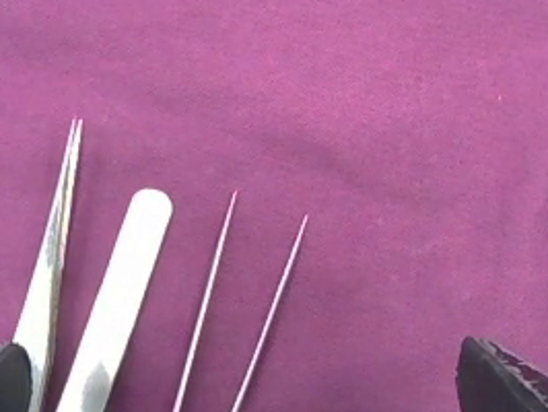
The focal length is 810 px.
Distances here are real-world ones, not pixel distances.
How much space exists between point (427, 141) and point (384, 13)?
3.2cm

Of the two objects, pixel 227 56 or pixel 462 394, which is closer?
pixel 462 394

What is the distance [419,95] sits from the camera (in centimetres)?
19.0

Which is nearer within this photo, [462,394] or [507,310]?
[462,394]

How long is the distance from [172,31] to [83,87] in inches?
0.95

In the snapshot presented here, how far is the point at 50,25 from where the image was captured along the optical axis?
186 mm

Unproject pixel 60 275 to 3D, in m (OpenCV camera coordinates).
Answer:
(-0.048, 0.016, 0.182)

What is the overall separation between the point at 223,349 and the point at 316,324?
0.072 feet

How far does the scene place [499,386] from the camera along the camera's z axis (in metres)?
0.121

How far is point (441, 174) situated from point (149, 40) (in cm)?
7.5

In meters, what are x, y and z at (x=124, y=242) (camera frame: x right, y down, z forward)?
(-0.034, 0.008, 0.183)

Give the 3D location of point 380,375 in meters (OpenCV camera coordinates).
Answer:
(0.025, 0.040, 0.185)

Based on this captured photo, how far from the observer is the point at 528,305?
0.188m

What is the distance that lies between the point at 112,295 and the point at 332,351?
52 mm

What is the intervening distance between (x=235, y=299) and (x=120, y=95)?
0.177 feet

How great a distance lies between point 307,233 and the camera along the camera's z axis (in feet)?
0.612

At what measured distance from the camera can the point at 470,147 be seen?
0.189 meters

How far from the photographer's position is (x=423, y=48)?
0.624 ft

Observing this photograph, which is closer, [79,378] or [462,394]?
[462,394]

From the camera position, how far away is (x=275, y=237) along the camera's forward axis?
0.610ft

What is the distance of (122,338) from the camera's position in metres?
0.181
